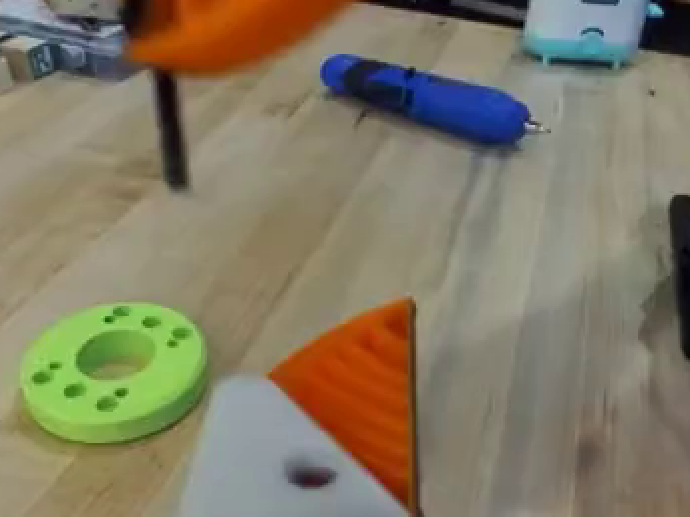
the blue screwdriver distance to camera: 623 mm
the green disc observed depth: 384 mm
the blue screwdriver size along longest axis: 218 mm
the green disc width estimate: 86 mm
